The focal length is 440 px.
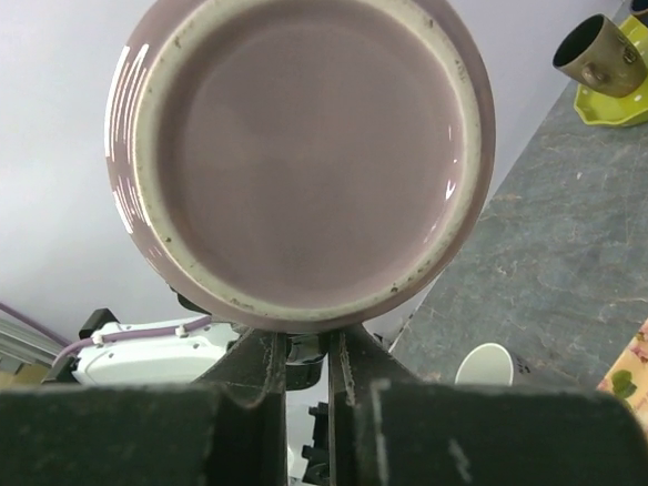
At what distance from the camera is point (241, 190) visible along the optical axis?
0.093 meters

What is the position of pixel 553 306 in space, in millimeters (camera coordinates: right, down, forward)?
(246, 68, 465)

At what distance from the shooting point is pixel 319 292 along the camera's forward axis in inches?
3.95

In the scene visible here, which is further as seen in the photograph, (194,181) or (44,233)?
(44,233)

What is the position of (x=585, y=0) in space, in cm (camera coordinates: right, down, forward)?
(41.4, -38.5, 68.2)

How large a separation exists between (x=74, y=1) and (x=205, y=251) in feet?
2.208

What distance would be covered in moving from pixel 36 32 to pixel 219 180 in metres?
0.685

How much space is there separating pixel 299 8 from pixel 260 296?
0.196 ft

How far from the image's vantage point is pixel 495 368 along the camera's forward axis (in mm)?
391

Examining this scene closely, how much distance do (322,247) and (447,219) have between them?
0.098 feet

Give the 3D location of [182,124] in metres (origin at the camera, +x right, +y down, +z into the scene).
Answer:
(-0.028, -0.024, 0.086)

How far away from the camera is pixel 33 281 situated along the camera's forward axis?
704 mm

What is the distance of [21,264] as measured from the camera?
0.692 meters

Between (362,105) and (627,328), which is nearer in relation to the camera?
(362,105)

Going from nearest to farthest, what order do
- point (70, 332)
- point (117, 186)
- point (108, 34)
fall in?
point (117, 186) < point (108, 34) < point (70, 332)

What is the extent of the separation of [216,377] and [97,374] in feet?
1.273

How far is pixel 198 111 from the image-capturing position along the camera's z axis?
0.285 feet

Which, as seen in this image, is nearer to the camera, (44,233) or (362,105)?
(362,105)

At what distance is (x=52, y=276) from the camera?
70.4 centimetres

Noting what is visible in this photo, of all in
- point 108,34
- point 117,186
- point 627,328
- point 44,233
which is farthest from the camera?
point 44,233

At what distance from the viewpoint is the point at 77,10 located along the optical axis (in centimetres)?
58.7

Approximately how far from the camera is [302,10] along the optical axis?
0.278 ft

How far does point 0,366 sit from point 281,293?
83.9 centimetres
